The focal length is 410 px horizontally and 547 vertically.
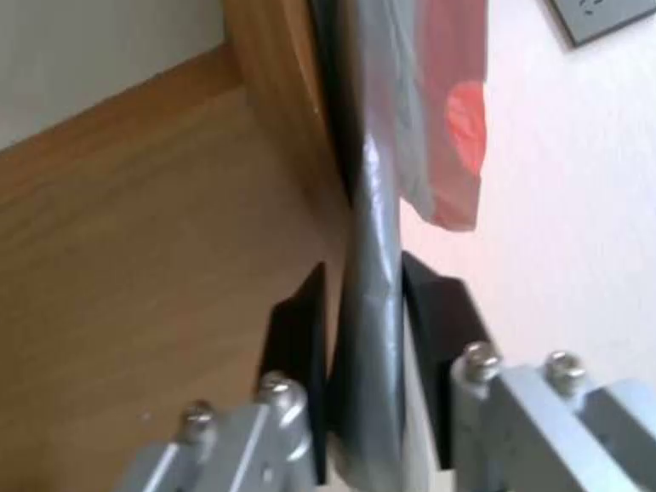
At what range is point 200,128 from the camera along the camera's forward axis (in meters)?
0.101

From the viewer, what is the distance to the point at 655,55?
407 mm

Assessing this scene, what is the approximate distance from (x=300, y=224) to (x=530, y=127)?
373 mm

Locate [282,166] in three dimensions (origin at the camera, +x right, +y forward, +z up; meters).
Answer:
(-0.013, 0.116, 0.017)

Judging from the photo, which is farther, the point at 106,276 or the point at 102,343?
the point at 102,343

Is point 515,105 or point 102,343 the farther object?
point 515,105

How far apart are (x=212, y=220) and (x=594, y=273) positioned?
0.364 m

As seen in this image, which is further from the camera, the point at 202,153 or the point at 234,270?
the point at 234,270

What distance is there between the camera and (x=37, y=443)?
25.2 cm

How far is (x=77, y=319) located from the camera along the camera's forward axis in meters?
0.152

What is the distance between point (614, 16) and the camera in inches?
16.95

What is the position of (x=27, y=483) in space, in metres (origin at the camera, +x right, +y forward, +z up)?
(-0.220, 0.310, -0.131)

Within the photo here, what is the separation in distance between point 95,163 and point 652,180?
17.85 inches

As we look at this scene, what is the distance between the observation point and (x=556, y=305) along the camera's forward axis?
0.363 metres

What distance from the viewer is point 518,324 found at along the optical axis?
14.46 inches

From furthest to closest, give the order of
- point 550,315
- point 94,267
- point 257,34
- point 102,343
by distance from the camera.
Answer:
point 550,315 > point 102,343 > point 94,267 > point 257,34

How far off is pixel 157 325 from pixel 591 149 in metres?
0.415

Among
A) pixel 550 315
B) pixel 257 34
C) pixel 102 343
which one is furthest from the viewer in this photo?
pixel 550 315

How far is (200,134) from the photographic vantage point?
0.103 meters

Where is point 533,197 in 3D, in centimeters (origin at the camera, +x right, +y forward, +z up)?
(20.3, 39.8, 3.6)

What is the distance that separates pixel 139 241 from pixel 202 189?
27mm

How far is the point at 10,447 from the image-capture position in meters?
0.247

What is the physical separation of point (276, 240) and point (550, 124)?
1.261ft
